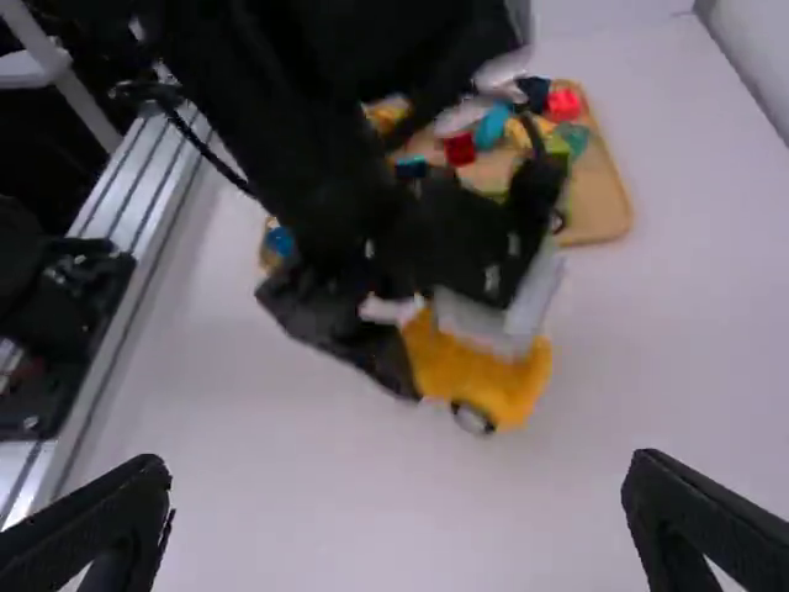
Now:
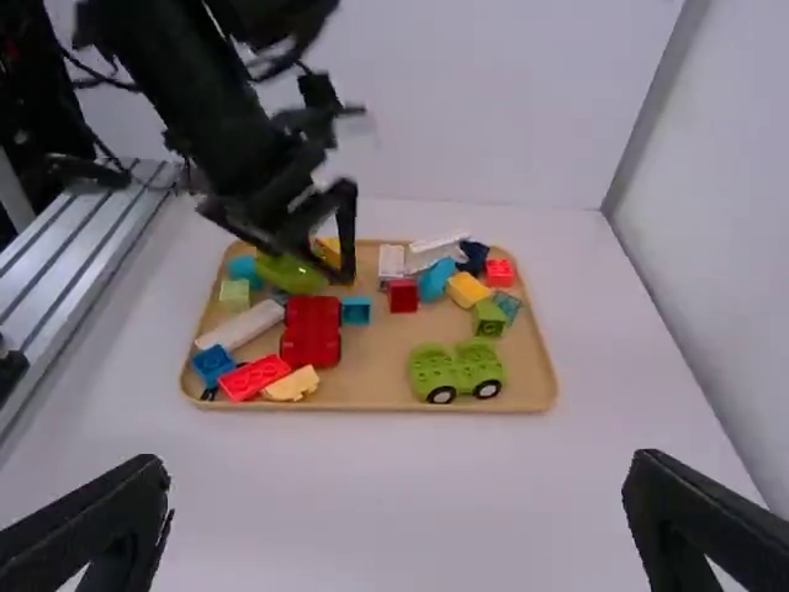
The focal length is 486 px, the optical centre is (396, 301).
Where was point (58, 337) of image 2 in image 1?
[153, 241]
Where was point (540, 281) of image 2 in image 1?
[613, 106]
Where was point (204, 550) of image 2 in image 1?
[298, 394]
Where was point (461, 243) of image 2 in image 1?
[517, 81]
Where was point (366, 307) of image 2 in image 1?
[421, 166]
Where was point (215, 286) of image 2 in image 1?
hidden
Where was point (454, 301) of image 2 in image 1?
[514, 143]
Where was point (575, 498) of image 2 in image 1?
[654, 316]
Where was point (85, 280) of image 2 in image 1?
[166, 190]
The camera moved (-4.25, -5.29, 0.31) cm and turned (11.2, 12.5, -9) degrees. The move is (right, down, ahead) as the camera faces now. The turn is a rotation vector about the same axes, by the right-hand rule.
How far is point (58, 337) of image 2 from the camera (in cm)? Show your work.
Match in image 1: (153, 241)
Lens distortion: small
Without the rotation = (153, 241) rotated by (-11.2, -12.5, 9) degrees = (14, 283)
Disparity in y = 283 - 337 = -54 px
Pixels from centre = 283 - 301 = -18 px
Depth = (focal length · move down - pixels from centre · move ahead) / disparity = (486 · (-5.29) - (-18) · 0.31) / (-54) = (-2570.94 - (-5.58)) / (-54) = -2565.36 / (-54) = 47.5 cm
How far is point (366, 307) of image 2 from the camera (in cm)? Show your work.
Match in image 1: (421, 166)
Lens distortion: small
Without the rotation = (421, 166) rotated by (-11.2, -12.5, 9) degrees = (328, 261)
Disparity in y = 261 - 307 = -46 px
Pixels from centre = 261 - 301 = -40 px
Depth = (focal length · move down - pixels from centre · move ahead) / disparity = (486 · (-5.29) - (-40) · 0.31) / (-46) = (-2570.94 - (-12.4)) / (-46) = -2558.54 / (-46) = 55.6 cm
